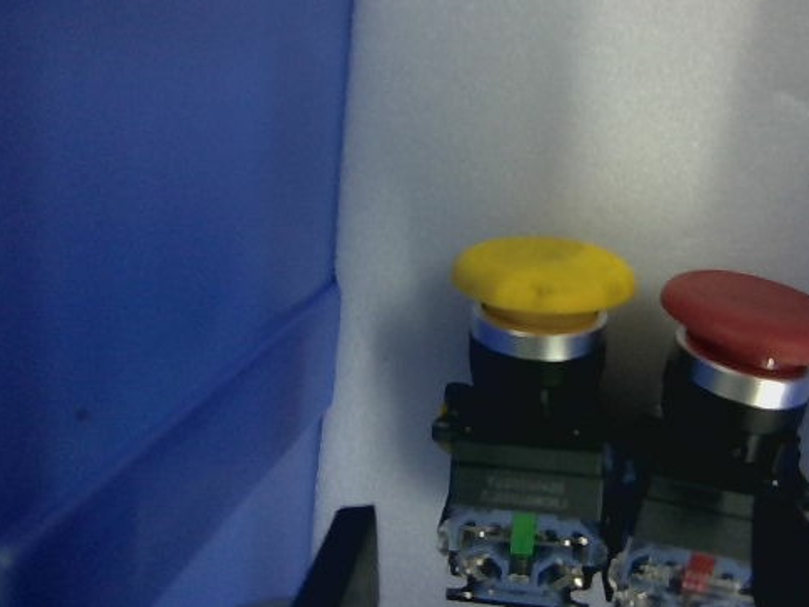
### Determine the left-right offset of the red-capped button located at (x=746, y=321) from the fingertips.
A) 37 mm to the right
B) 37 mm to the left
A

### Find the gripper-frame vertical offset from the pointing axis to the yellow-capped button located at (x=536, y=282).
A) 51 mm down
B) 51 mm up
B

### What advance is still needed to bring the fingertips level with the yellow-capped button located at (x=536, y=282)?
7 mm

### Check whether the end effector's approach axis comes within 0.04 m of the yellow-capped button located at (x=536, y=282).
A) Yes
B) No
B

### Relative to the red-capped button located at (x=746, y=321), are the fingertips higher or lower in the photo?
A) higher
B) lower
B

